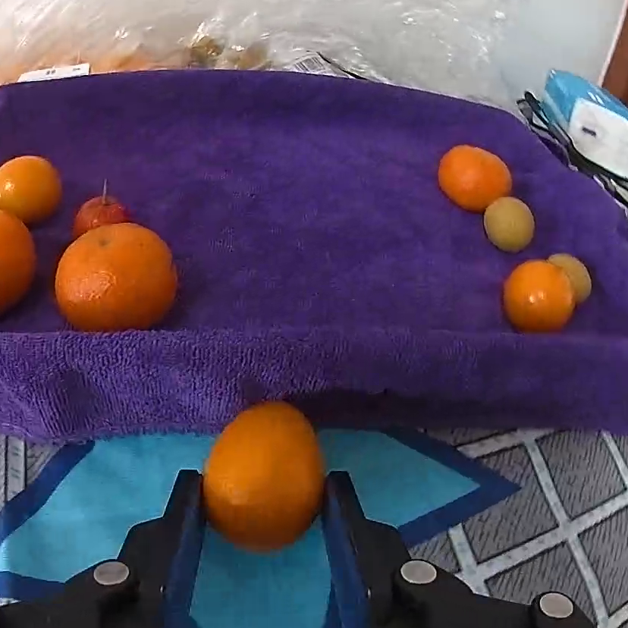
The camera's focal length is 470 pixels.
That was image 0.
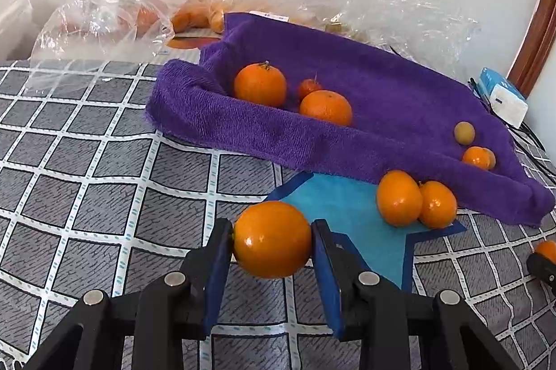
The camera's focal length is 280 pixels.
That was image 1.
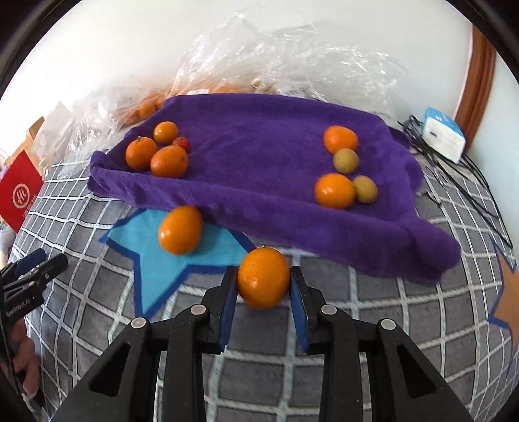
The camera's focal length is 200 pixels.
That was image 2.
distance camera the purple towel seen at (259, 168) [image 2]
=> Looks like 0.196 m.
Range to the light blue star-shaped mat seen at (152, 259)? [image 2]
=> Maybe 0.144 m.
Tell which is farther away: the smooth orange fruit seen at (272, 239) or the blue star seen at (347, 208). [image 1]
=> The blue star is further.
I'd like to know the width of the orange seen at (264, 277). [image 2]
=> Probably around 0.029 m.
